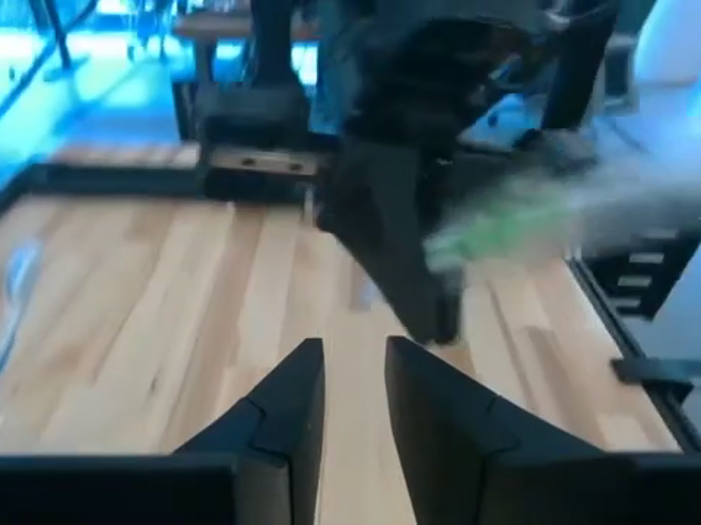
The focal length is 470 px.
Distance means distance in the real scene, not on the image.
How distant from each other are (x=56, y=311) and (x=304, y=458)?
19.46 inches

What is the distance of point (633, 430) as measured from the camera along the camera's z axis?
38.7 centimetres

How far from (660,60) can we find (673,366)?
399.5 centimetres

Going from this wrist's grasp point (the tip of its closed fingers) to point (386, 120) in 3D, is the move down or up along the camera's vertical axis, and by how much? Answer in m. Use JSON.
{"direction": "up", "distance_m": 0.080}

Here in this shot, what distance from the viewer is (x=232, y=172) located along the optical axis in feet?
0.642

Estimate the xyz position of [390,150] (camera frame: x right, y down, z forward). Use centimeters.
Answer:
(1.6, -4.6, 19.6)

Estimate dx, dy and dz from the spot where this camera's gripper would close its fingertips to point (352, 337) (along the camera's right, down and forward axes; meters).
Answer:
(0.000, 0.052, 0.344)

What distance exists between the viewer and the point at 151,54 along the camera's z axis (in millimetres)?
3884

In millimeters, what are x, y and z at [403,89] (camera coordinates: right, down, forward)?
(22, -72, 198)

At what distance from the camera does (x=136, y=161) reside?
2.351 ft

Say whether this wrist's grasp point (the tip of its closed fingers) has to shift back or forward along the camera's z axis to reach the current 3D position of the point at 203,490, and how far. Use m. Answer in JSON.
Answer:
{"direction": "back", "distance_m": 0.076}

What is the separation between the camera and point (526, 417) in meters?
0.070

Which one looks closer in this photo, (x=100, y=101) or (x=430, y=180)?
(x=430, y=180)

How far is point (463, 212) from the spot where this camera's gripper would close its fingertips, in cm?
10.2

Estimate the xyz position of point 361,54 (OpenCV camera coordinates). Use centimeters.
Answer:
(0.4, -8.9, 20.3)

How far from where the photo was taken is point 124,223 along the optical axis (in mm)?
595

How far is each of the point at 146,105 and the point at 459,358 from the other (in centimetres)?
325.4

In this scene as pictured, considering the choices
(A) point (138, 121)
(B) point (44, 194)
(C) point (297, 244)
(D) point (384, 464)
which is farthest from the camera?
(A) point (138, 121)

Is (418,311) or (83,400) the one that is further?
(83,400)

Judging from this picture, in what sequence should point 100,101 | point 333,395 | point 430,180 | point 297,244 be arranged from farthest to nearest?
point 100,101
point 297,244
point 333,395
point 430,180

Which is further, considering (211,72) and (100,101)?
(100,101)

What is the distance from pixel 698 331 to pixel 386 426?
1.774m

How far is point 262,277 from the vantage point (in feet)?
1.705

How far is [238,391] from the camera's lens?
39.5 centimetres

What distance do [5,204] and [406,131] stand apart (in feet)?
2.085

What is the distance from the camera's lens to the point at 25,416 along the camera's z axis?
0.362m

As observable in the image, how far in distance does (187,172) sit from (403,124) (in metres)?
0.552
